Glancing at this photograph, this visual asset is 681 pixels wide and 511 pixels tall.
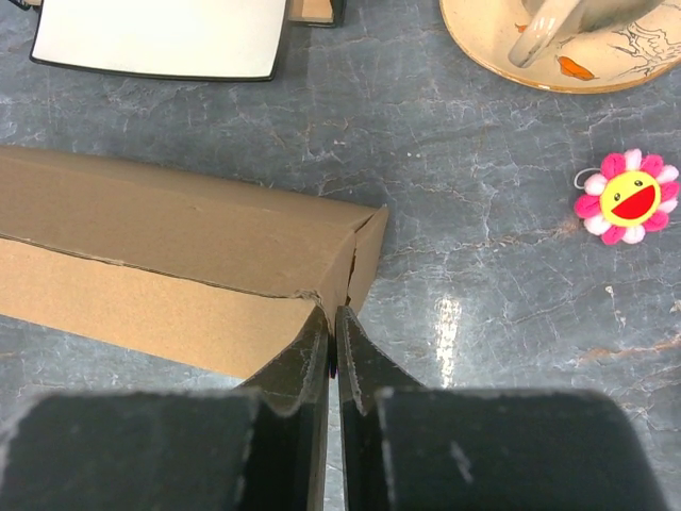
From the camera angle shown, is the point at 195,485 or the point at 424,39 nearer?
the point at 195,485

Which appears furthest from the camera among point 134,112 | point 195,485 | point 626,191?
point 134,112

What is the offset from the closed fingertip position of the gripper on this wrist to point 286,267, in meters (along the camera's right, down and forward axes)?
(-0.017, -0.017, 0.004)

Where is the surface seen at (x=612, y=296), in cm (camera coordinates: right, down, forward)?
(20.8, 3.0, 31.4)

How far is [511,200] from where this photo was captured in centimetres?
32.3

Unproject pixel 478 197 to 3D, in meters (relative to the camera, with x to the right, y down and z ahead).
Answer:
(0.110, -0.047, 0.327)

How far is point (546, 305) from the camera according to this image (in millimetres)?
322

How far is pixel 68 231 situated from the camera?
6.59 inches

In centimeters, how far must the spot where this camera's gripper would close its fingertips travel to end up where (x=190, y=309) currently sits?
6.0

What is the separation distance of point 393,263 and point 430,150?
9.5 cm

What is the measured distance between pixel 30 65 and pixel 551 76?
17.93 inches

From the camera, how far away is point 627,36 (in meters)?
0.30

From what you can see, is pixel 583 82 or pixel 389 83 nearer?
pixel 583 82

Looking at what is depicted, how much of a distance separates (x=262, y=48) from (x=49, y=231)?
0.709ft

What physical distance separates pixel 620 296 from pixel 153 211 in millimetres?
327

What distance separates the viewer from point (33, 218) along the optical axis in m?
0.17

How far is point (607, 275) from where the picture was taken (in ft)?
1.03

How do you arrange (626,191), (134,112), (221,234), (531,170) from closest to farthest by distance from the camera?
(221,234), (626,191), (531,170), (134,112)

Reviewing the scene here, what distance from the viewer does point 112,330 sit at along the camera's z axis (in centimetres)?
18.3

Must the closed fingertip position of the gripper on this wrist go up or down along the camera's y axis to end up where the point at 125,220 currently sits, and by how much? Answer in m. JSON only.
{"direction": "up", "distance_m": 0.036}

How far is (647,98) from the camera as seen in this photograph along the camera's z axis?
0.31 m

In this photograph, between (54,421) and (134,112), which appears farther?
(134,112)

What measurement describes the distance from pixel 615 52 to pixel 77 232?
358mm

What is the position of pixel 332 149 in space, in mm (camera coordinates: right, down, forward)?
(-5, -88, 345)

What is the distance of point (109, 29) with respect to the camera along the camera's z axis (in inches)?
13.39

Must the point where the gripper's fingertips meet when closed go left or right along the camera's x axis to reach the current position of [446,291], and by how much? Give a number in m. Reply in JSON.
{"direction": "right", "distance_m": 0.088}

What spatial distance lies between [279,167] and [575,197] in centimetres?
23.6
